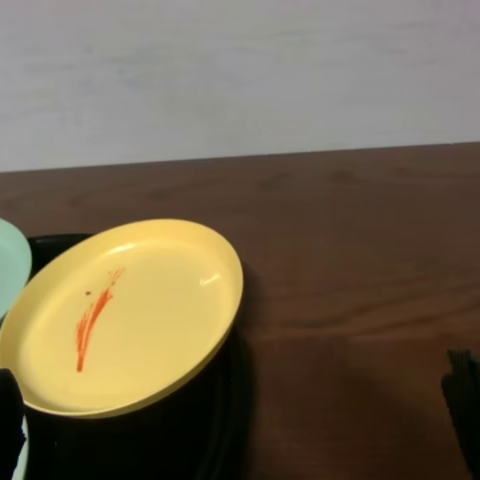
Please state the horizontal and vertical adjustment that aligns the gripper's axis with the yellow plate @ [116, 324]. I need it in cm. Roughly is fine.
Move the gripper 8 centimeters to the left and 12 centimeters down.

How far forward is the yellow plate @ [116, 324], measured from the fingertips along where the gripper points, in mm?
About 197 millimeters, forward only.

